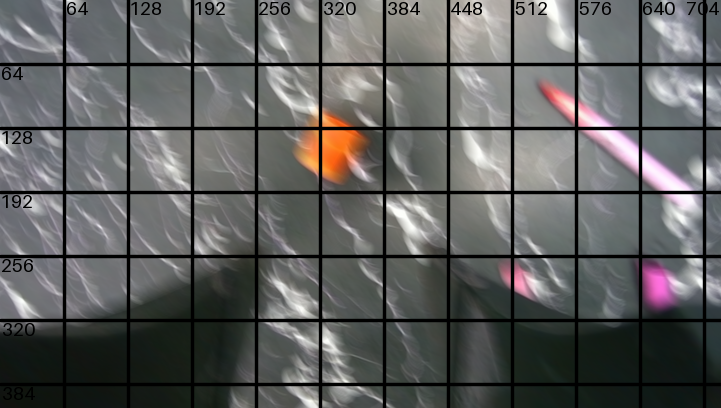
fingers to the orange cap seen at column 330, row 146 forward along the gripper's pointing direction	3.0 in
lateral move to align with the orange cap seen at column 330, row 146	Left 0.3 in
